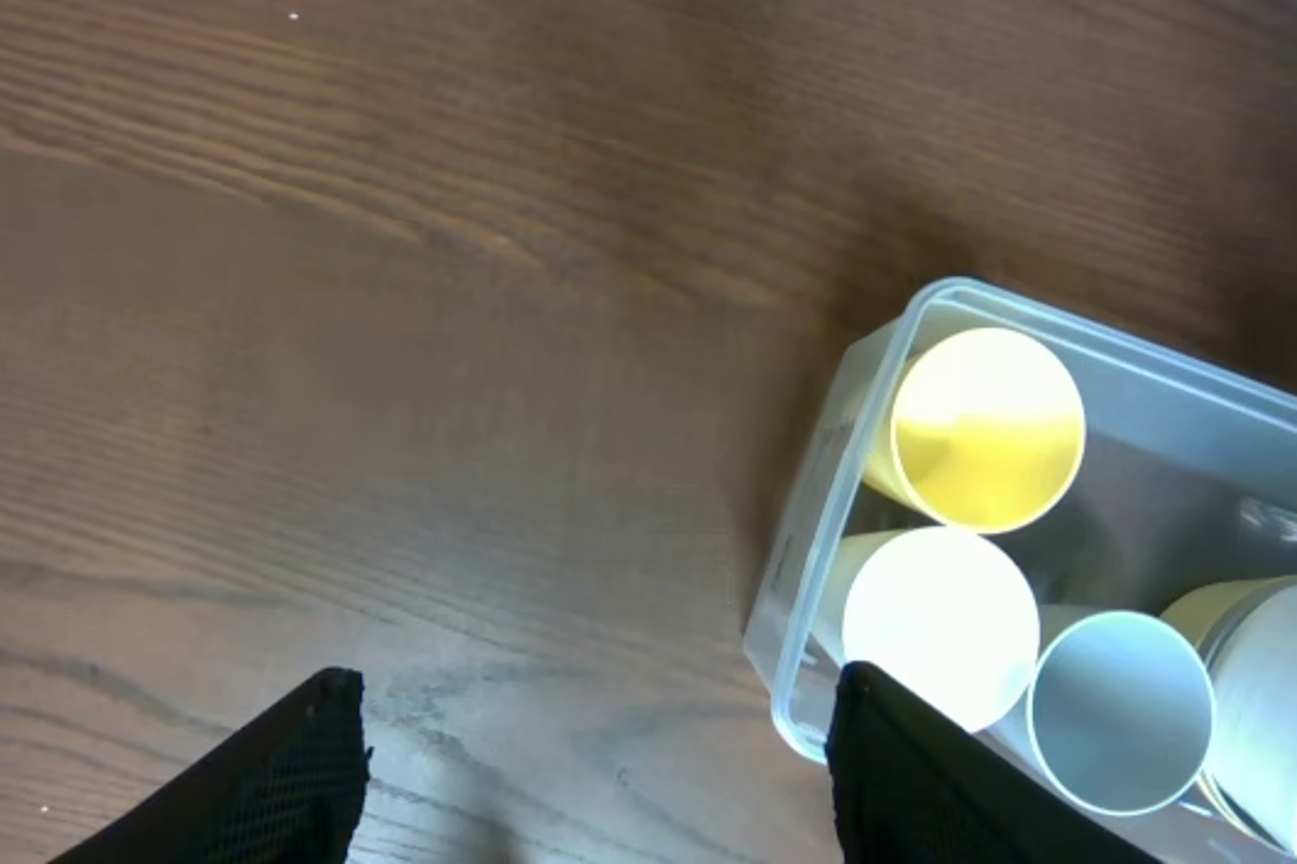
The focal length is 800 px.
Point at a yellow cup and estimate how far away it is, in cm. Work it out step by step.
Pixel: (980, 446)
Opposite edges: (947, 521), (1025, 336)
Size in the image = sqrt((1025 - 947)^2 + (521 - 336)^2) = 201 px
Real size: about 7.6 cm
Distance = focal length * real size / size in the image = 800 * 7.6 / 201 = 30.2 cm
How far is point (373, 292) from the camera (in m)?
0.381
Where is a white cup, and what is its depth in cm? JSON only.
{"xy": [926, 610], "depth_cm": 29.6}
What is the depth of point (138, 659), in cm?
37.0
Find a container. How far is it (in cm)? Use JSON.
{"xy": [1207, 500], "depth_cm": 39.0}
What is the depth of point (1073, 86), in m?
0.400
